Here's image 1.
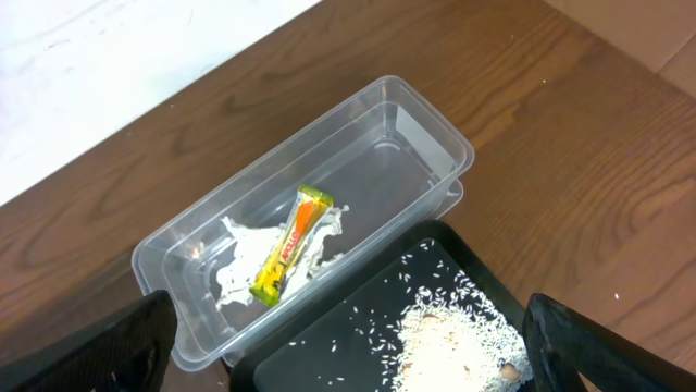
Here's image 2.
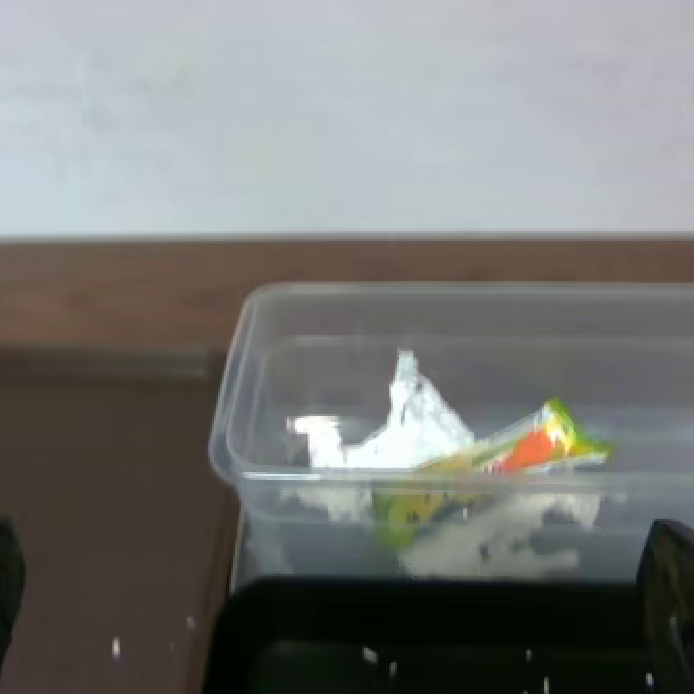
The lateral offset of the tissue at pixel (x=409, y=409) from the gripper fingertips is 0.048 m right.
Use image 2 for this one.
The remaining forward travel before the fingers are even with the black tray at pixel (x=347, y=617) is 0.128 m.
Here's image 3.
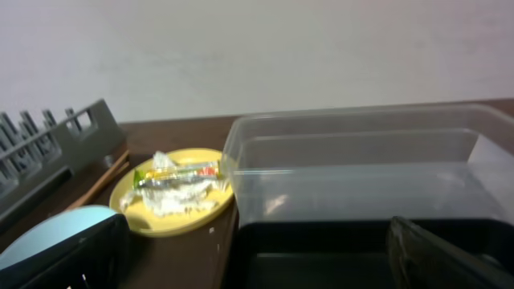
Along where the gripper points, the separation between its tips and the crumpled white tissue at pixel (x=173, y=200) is 0.220 m.
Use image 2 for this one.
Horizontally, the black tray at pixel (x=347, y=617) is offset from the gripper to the right.
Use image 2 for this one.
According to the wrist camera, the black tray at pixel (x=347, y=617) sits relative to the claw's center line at 0.151 m down.
